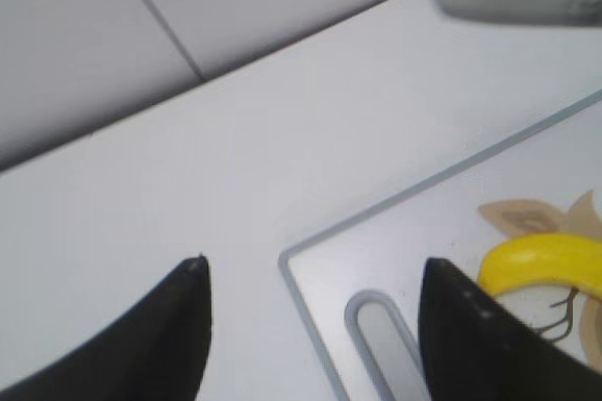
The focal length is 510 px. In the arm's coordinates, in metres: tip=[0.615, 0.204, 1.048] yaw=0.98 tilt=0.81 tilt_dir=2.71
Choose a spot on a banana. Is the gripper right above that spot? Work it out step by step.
Banana: at (590, 265)
Spot straight below the gripper: (370, 369)
Gap right in the image ≈ 0.148 m
Gap up in the image ≈ 0.062 m
Image right, in the arm's axes = (cos(yaw), sin(yaw)) = (cos(0.98), sin(0.98)) = (0.557, 0.830)
Image up, in the arm's axes = (-sin(yaw), cos(yaw)) = (-0.830, 0.557)
Move = gap right · image right + gap up · image up = 0.148 · (0.557, 0.830) + 0.062 · (-0.830, 0.557) = (0.031, 0.157) m
Goal = tip + move = (0.615, 0.204) + (0.031, 0.157) = (0.646, 0.361) m
Distance to move = √(0.031² + 0.157²) = 0.160 m
Lined up (within 0.02 m)? 0.160 ≥ 0.02, so no
